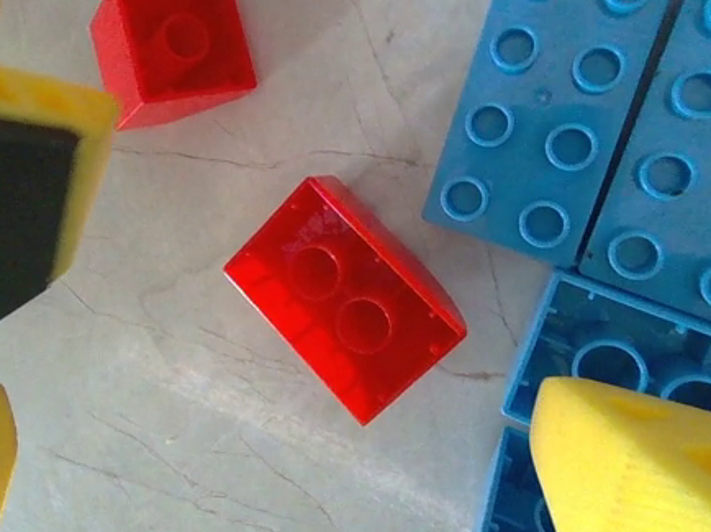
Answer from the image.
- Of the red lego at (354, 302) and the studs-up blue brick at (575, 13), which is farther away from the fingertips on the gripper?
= studs-up blue brick
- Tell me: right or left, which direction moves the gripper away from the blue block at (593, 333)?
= left
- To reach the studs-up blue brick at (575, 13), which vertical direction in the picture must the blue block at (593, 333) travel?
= up
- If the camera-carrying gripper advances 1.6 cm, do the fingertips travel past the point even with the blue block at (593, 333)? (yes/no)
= No
